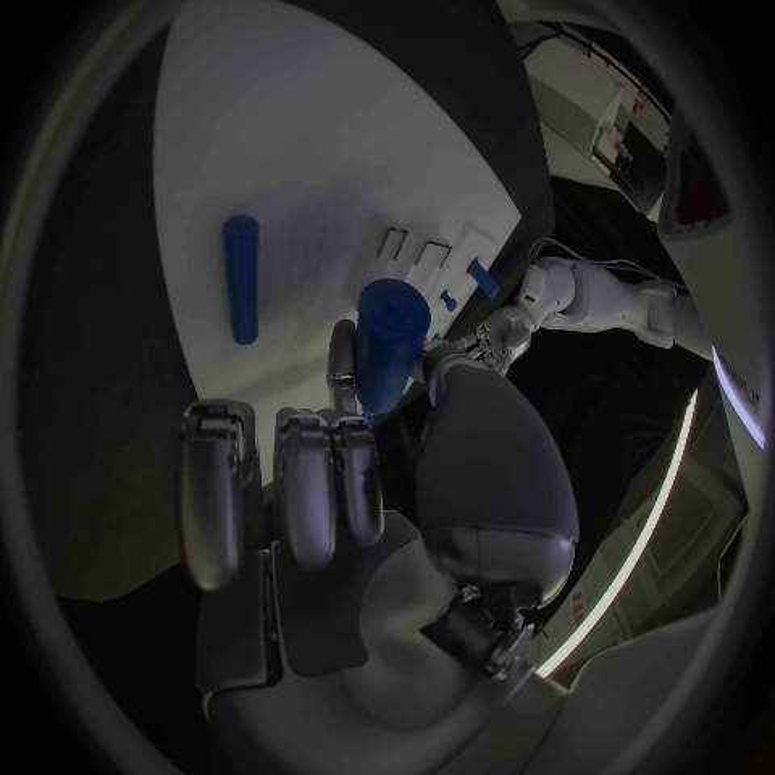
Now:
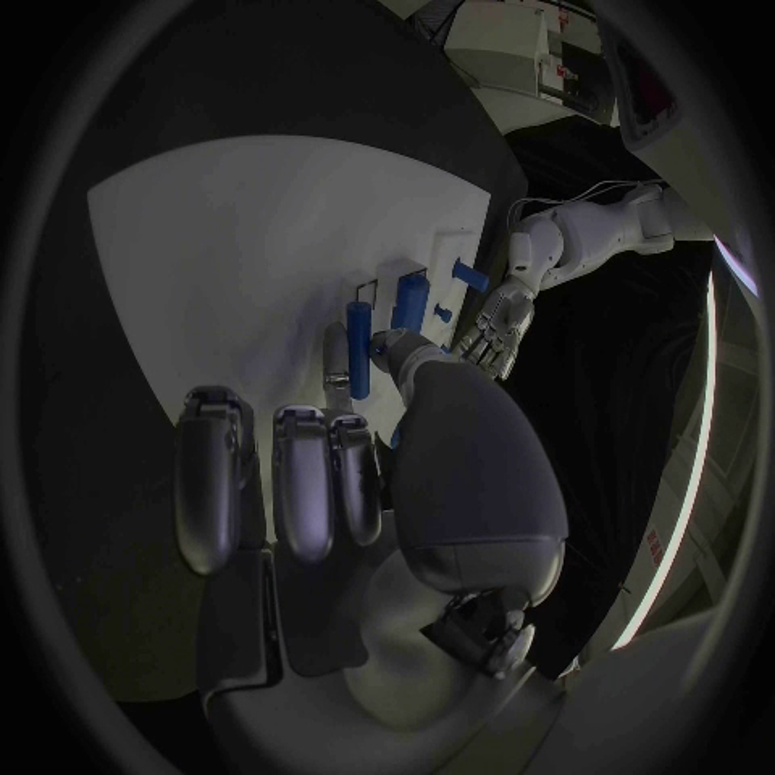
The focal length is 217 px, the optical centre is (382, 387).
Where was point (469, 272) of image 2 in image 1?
[482, 274]
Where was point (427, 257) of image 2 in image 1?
[452, 240]
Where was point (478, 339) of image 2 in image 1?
[473, 346]
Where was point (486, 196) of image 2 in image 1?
[518, 216]
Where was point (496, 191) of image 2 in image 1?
[527, 217]
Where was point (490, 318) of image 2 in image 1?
[488, 331]
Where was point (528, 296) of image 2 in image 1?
[529, 327]
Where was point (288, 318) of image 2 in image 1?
[316, 223]
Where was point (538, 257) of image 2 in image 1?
[548, 296]
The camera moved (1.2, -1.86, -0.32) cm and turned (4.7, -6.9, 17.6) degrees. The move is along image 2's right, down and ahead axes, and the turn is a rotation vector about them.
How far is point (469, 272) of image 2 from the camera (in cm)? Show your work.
Same point in image 1: (482, 274)
Lens distortion: too large to triangulate
Estimated depth: about 23.5 cm
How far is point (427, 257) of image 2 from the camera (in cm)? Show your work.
Same point in image 1: (452, 240)
Lens distortion: too large to triangulate
Estimated depth: about 19.6 cm
